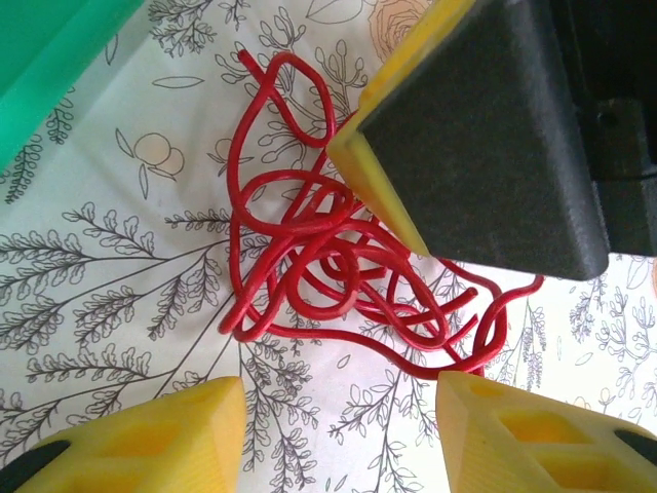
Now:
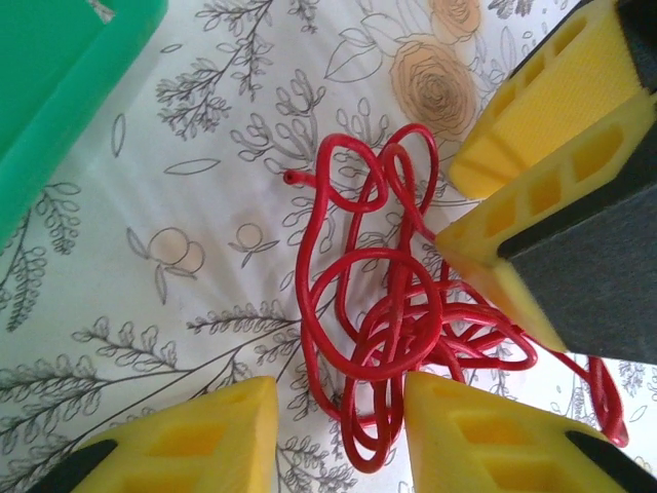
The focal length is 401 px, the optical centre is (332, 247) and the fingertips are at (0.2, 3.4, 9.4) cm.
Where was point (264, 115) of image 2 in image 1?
[247, 44]
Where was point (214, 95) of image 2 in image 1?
[201, 20]
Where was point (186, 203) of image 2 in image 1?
[170, 114]
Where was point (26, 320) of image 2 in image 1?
[22, 196]
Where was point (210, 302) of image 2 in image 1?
[187, 203]
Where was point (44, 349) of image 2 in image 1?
[37, 223]
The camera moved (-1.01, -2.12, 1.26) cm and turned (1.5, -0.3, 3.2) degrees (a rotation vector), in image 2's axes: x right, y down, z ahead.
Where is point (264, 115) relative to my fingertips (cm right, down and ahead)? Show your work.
Same point in image 1: (247, 44)
Lens distortion: small
Corrected for the turn = (247, 44) rotated by (-1.5, 0.3, -3.2) degrees = (239, 62)
Disparity in y = 62 - 115 = -53 px
Pixels from centre = 62 - 247 = -185 px
Depth = (focal length × move down - pixels from centre × move ahead) / disparity = (401 × (-2.12) - (-185) × 1.26) / (-53) = (-850.12 - (-233.1)) / (-53) = -617.02 / (-53) = 11.6 cm
Right of the camera = (x - centre x) × depth / focal length = (264 - 332) × 11.6 / 401 = -2.0 cm
Down from the camera = (y - centre y) × depth / focal length = (115 - 247) × 11.6 / 401 = -3.8 cm
From the fingertips = (right, down, depth) - fingertips = (-2.0, -3.8, 11.6) - (0.2, 3.4, 9.4) = (-2.2, -7.2, 2.2) cm
Between the fingers? no
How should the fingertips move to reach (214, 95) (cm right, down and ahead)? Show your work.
Same point in image 1: (201, 20)
Lens distortion: small
Corrected for the turn = (201, 20) rotated by (-1.5, 0.3, -3.2) degrees = (193, 41)
Disparity in y = 41 - 95 = -54 px
Pixels from centre = 41 - 247 = -206 px
Depth = (focal length × move down - pixels from centre × move ahead) / disparity = (401 × (-2.12) - (-206) × 1.26) / (-54) = (-850.12 - (-259.56)) / (-54) = -590.56 / (-54) = 10.9 cm
Right of the camera = (x - centre x) × depth / focal length = (214 - 332) × 10.9 / 401 = -3.2 cm
Down from the camera = (y - centre y) × depth / focal length = (95 - 247) × 10.9 / 401 = -4.1 cm
From the fingertips = (right, down, depth) - fingertips = (-3.2, -4.1, 10.9) - (0.2, 3.4, 9.4) = (-3.4, -7.5, 1.5) cm
Between the fingers? no
